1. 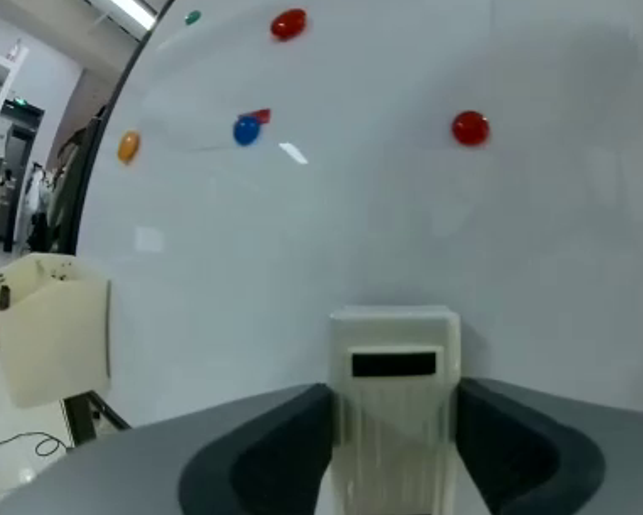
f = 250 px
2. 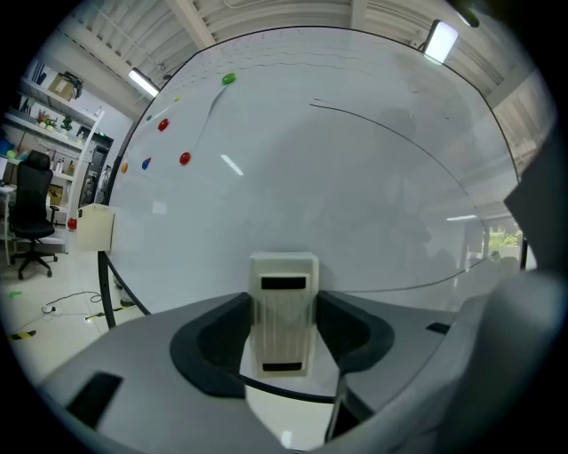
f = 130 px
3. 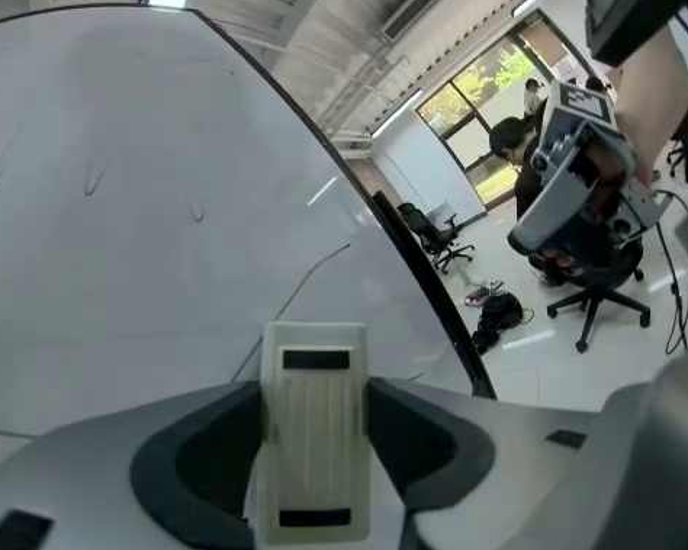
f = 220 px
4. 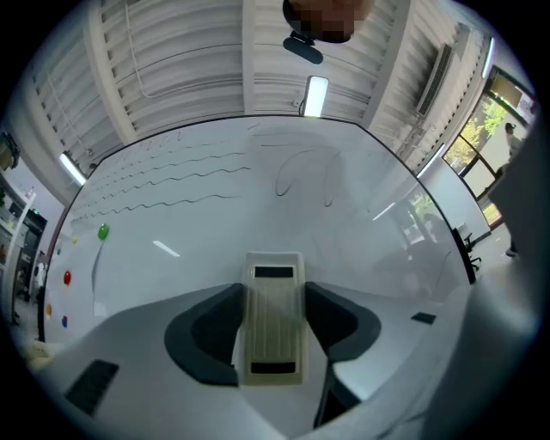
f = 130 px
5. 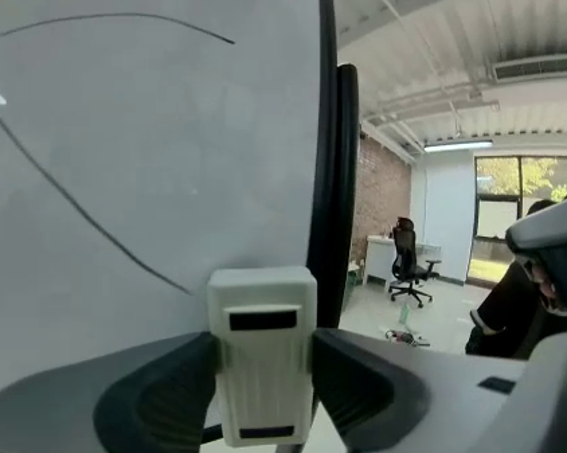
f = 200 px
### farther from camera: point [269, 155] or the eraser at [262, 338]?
Point [269, 155].

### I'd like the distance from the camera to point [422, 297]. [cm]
~267.7 centimetres.

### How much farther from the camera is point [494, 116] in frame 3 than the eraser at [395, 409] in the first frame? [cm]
326.5 centimetres.

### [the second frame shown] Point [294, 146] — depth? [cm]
~14.2 centimetres.

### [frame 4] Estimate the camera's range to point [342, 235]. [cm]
~15.7 centimetres.

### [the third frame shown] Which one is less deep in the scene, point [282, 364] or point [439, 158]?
Point [282, 364].

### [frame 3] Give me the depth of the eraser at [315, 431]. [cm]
~10.2 centimetres.

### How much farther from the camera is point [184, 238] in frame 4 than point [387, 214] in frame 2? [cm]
2.3 centimetres.

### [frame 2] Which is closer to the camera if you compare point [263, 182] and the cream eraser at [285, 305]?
The cream eraser at [285, 305].

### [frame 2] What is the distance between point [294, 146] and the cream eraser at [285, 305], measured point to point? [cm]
~15.8 centimetres.

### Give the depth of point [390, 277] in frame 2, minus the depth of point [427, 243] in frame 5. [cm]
-352.4 centimetres.

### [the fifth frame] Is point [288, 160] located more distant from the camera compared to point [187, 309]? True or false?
True.

